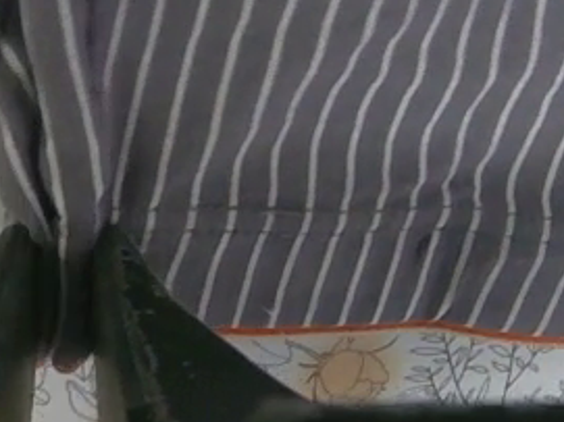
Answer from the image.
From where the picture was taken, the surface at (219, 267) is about seventeen centimetres away.
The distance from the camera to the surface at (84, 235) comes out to fifteen centimetres.
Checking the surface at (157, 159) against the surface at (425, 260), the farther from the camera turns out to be the surface at (425, 260).
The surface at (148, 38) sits fourteen centimetres from the camera.
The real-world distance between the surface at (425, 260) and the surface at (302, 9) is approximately six centimetres.
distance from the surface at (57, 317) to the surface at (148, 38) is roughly five centimetres
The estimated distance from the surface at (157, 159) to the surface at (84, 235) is two centimetres.
